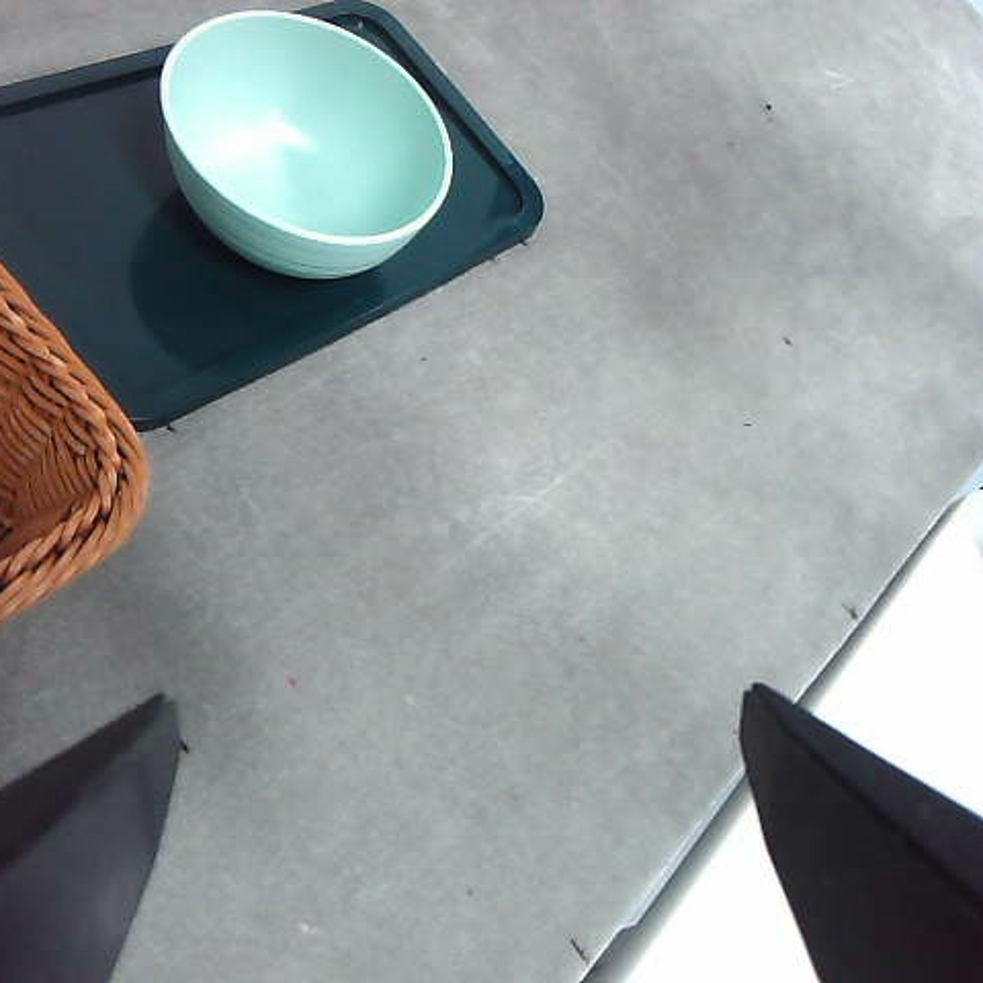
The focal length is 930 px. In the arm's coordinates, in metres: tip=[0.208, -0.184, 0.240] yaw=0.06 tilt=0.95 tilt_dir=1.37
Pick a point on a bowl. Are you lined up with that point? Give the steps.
Bowl: at (310, 152)
Spot straight below the gripper: (246, 922)
Error right in the image: about -0.011 m, ignoring height (the point only appears right of the landing spot because of the viewpoint)
Error up in the image: about 0.330 m
Image right, in the arm's axes = (cos(yaw), sin(yaw)) = (cos(0.06), sin(0.06)) = (0.998, 0.060)
Image up, in the arm's axes = (-sin(yaw), cos(yaw)) = (-0.060, 0.998)
Move = error right * image right + error up * image up = -0.011 * (0.998, 0.060) + 0.330 * (-0.060, 0.998) = (-0.031, 0.329) m
Target = tip + move = (0.208, -0.184) + (-0.031, 0.329) = (0.177, 0.145) m
Length of the move = sqrt((-0.031)^2 + 0.329^2) = 0.330 m
Lined up (within 0.02 m)? 0.330 >= 0.02, so no
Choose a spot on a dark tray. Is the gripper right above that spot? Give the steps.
Dark tray: at (54, 162)
Spot straight below the gripper: (246, 922)
Error right in the image: about -0.115 m
Error up in the image: about 0.286 m
Image right, in the arm's axes = (cos(yaw), sin(yaw)) = (cos(0.06), sin(0.06)) = (0.998, 0.060)
Image up, in the arm's axes = (-sin(yaw), cos(yaw)) = (-0.060, 0.998)
Move = error right * image right + error up * image up = -0.115 * (0.998, 0.060) + 0.286 * (-0.060, 0.998) = (-0.132, 0.279) m
Target = tip + move = (0.208, -0.184) + (-0.132, 0.279) = (0.076, 0.095) m
Length of the move = sqrt((-0.132)^2 + 0.279^2) = 0.309 m
Lined up (within 0.02 m)? 0.309 >= 0.02, so no
